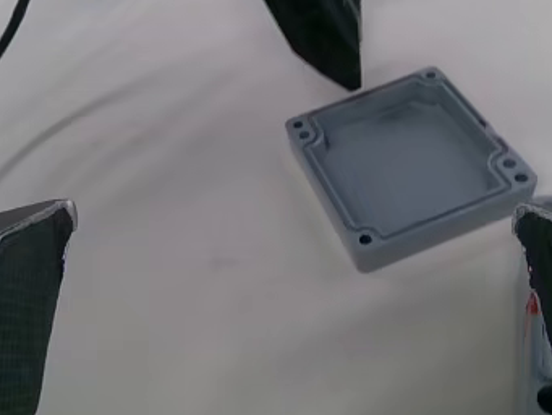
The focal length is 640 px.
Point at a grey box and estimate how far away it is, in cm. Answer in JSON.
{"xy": [408, 171], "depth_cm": 25.3}
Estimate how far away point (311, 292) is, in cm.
23.3
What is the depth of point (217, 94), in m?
0.320
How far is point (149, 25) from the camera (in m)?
0.376
